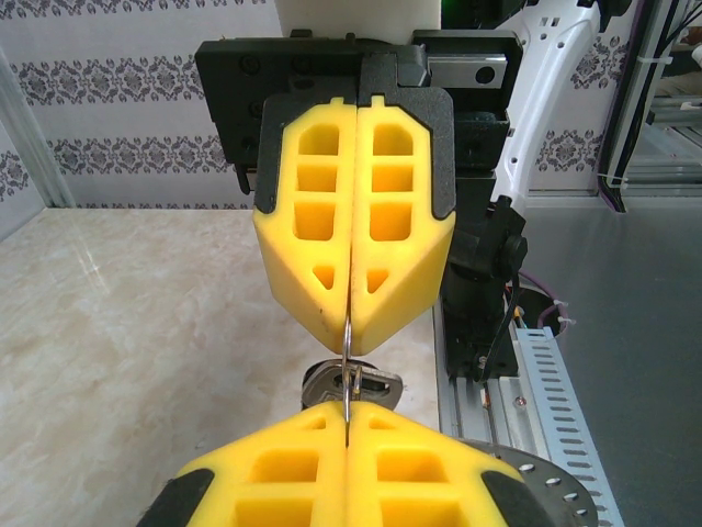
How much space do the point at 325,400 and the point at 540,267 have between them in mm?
527

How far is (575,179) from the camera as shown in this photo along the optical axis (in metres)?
0.717

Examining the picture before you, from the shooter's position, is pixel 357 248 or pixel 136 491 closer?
pixel 357 248

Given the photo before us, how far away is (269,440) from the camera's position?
74mm

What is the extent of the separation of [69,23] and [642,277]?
917 millimetres

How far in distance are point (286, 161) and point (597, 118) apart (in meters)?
0.711

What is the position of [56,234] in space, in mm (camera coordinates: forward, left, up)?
(725, 487, 56)

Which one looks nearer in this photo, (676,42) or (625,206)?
(676,42)

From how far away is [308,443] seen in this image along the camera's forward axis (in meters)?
0.073

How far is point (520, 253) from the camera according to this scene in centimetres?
40.9

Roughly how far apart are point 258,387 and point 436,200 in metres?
0.379

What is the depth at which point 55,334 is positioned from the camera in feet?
1.714

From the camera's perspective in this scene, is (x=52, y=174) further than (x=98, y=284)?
Yes

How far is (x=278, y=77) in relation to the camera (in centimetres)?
13.2

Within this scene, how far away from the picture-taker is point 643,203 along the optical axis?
68.5 centimetres

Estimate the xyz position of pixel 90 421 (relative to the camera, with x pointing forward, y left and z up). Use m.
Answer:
(0.418, 0.248, -0.150)

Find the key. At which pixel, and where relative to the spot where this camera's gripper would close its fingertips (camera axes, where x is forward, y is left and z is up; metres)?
[378, 384], offset (0.024, -0.009, 0.002)

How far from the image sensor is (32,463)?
38.5 centimetres
